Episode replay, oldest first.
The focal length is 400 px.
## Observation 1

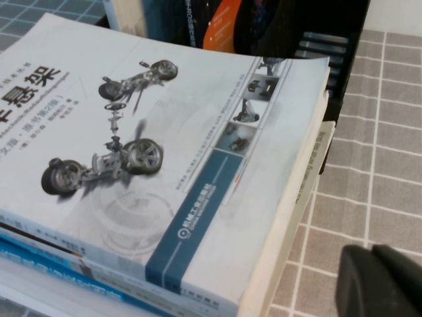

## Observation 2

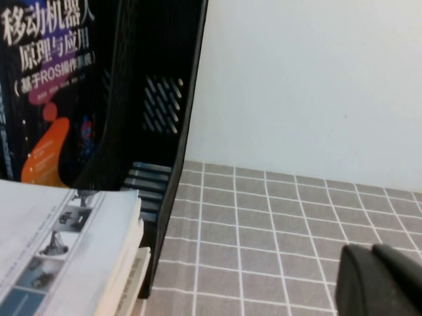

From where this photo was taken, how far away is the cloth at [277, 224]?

Its depth is about 21.0 in.

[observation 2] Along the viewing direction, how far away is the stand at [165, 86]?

Its depth is about 22.0 in.

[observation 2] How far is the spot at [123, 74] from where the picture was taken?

I'd estimate 19.2 in.

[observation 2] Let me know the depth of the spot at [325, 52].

About 22.0 in from the camera.

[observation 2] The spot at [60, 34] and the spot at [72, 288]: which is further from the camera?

I think the spot at [60, 34].

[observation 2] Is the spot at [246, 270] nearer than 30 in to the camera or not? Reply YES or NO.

YES

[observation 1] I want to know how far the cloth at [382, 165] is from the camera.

Roughly 15.9 in.

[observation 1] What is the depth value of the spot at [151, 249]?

Around 8.5 in.

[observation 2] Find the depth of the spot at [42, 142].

16.4 in from the camera.

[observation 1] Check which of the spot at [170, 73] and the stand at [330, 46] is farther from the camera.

The more distant is the stand at [330, 46].

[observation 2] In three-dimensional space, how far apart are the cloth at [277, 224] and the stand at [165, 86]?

They're about 9.6 in apart.

